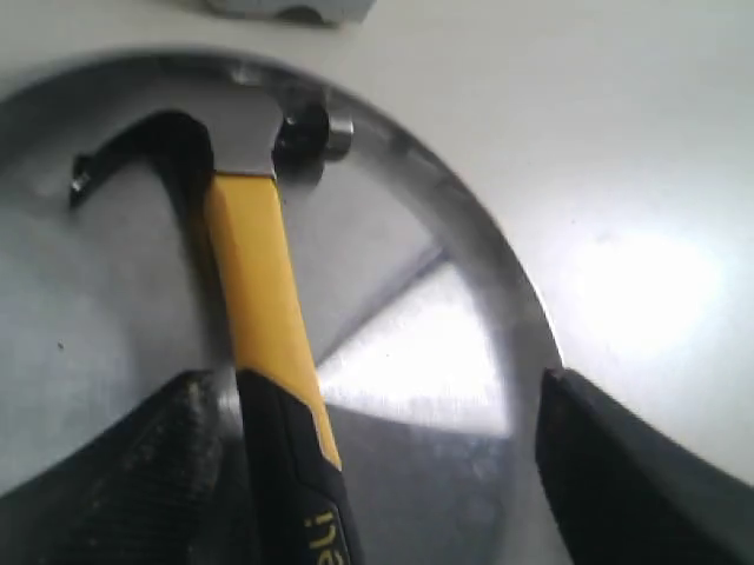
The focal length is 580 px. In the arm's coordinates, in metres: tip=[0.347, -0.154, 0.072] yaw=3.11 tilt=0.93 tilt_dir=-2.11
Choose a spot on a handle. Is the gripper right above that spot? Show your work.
Handle: at (304, 520)
Going straight down, the gripper lands at: (252, 443)
Gap right in the image ~ 0.014 m
Gap up in the image ~ -0.021 m
Image right, in the arm's axes = (cos(yaw), sin(yaw)) = (cos(3.11), sin(3.11)) = (-1.000, 0.032)
Image up, in the arm's axes = (-sin(yaw), cos(yaw)) = (-0.032, -1.000)
Move = gap right * image right + gap up * image up = 0.014 * (-1.000, 0.032) + (-0.021) * (-0.032, -1.000) = (-0.013, 0.021) m
Goal = tip + move = (0.347, -0.154) + (-0.013, 0.021) = (0.334, -0.133) m
Distance to move = sqrt((-0.013)**2 + 0.021**2) = 0.025 m
Lined up (within 0.02 m)? 0.025 >= 0.02, so no
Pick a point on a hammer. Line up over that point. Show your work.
Hammer: at (224, 187)
Going straight down, the gripper lands at: (252, 443)
Gap right in the image ~ -0.017 m
Gap up in the image ~ 0.086 m
Image right, in the arm's axes = (cos(yaw), sin(yaw)) = (cos(3.11), sin(3.11)) = (-1.000, 0.032)
Image up, in the arm's axes = (-sin(yaw), cos(yaw)) = (-0.032, -1.000)
Move = gap right * image right + gap up * image up = -0.017 * (-1.000, 0.032) + 0.086 * (-0.032, -1.000) = (0.014, -0.087) m
Goal = tip + move = (0.347, -0.154) + (0.014, -0.087) = (0.361, -0.241) m
Distance to move = sqrt(0.014**2 + (-0.087)**2) = 0.088 m
Lined up before moving (within 0.02 m)? 0.088 >= 0.02, so no
